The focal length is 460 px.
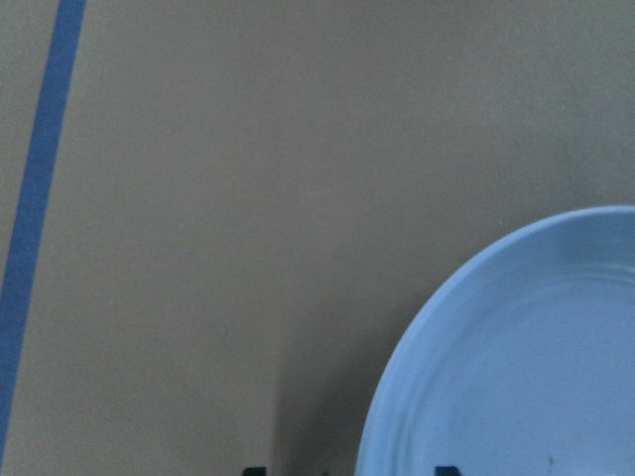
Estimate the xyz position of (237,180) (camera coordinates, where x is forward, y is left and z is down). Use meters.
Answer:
(0.176, 0.031, -0.023)

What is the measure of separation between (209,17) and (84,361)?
139mm

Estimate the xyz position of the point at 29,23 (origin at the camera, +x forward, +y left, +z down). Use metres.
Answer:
(0.176, 0.111, -0.084)

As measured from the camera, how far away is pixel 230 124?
0.180 meters

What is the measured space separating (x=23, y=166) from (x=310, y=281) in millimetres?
113

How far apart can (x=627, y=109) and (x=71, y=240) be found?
0.234 m

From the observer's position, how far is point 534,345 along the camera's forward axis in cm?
17.4

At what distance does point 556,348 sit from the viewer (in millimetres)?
175

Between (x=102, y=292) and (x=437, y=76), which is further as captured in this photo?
(x=437, y=76)

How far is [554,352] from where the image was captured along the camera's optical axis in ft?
0.573

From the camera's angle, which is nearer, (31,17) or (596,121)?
(31,17)

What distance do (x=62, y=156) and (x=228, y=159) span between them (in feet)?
0.199

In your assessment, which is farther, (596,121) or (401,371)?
(596,121)

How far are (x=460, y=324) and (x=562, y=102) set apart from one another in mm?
108

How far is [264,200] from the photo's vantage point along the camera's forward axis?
0.176 m

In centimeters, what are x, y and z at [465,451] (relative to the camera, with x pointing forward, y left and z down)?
(16.7, -5.3, 7.6)

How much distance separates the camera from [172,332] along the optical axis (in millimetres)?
165

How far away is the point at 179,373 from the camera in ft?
0.536

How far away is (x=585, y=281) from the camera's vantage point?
0.177 m

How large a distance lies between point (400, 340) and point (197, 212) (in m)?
0.090

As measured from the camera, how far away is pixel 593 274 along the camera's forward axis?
177 millimetres
